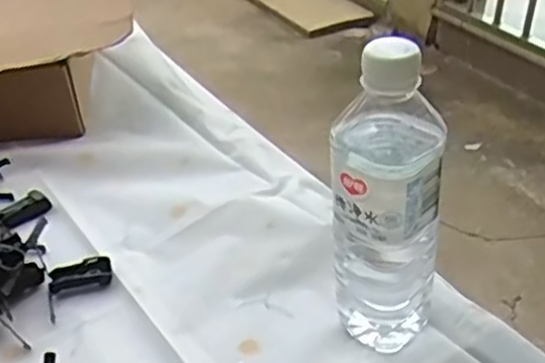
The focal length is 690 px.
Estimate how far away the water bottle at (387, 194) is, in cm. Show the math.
Edges: (387, 35), (387, 352)
Physical size ≈ 20.2 cm
Apparent size = 352 - 35 = 317 px
Distance from the camera = focal length * physical size / apparent size = 690 * 20.2 / 317 = 44.0 cm
